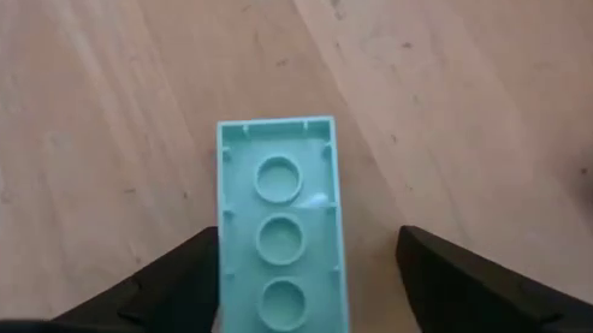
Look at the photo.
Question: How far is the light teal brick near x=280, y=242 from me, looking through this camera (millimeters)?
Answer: approx. 95 mm

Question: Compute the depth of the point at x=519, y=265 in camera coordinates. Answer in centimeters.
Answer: approx. 10.8 cm

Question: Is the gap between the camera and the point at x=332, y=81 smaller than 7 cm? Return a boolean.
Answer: false

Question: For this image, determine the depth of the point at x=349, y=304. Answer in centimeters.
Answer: approx. 10.4 cm

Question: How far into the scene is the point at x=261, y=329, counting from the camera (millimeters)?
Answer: approx. 93 mm

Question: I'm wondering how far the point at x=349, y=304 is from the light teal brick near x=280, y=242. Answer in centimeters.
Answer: approx. 2.7 cm

